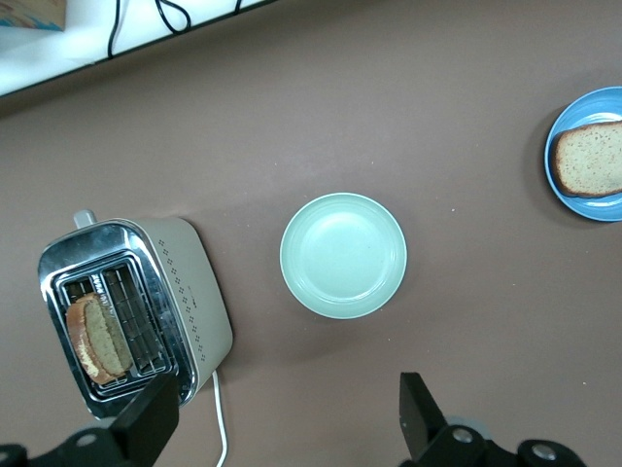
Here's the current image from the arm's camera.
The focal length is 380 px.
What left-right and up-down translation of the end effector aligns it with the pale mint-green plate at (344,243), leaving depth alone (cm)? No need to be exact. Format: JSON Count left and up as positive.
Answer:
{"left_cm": -6, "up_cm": 1}
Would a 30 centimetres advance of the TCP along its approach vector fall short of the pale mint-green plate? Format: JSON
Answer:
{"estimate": true}
